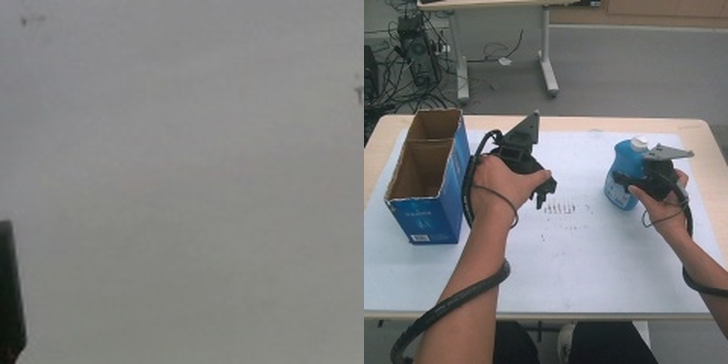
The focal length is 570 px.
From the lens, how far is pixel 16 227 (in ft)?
0.865

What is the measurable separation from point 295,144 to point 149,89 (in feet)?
0.220

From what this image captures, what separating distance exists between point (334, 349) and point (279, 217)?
70 mm

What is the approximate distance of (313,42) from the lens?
9.26 inches

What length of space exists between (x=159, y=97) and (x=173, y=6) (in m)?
0.038

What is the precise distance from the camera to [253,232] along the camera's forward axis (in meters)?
0.253

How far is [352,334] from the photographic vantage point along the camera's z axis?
25.6 centimetres

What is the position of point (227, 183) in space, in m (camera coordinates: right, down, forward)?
(0.021, 0.001, 0.250)

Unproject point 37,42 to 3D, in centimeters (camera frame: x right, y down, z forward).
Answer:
(-6.1, -5.9, 24.7)

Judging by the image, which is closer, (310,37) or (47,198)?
(310,37)

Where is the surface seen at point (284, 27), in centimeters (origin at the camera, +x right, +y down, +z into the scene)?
(4.3, -6.4, 23.5)

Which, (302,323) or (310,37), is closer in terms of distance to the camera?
(310,37)

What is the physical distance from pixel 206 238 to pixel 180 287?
0.027m

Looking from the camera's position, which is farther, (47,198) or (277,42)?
(47,198)

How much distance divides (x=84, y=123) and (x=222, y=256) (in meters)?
0.085

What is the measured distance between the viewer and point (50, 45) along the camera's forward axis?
0.810ft

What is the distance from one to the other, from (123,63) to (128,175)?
0.158 feet

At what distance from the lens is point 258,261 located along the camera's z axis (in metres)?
0.255

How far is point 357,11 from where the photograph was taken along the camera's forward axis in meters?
0.231

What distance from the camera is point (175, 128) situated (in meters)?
0.248

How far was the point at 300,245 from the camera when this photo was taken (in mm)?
251
